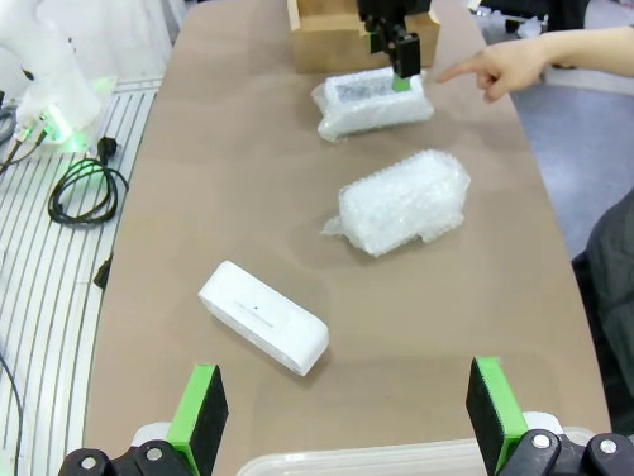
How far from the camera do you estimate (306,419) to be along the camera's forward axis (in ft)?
1.489

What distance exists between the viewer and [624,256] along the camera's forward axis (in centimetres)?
58.2

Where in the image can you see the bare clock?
(265, 318)

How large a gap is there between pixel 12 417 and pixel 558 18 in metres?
2.691

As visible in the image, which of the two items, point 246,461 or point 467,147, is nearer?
point 246,461

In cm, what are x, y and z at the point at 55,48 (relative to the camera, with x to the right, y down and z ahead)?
(-49.3, -35.2, 71.7)

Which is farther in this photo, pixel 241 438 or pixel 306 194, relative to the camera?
pixel 306 194

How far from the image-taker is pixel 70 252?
2.387ft

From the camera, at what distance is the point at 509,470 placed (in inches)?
3.28

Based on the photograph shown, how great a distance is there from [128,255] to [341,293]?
27.8 centimetres

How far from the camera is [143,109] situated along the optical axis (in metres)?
0.907

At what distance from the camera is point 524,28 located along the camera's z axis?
239.8 cm

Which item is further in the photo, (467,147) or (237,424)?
(467,147)

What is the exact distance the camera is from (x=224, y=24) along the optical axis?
84.9 centimetres

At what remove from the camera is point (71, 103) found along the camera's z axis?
814 mm

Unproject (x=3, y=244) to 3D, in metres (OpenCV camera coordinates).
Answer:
(-0.599, 0.011, 0.739)

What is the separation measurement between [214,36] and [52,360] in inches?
25.60

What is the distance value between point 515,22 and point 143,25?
204.1 centimetres
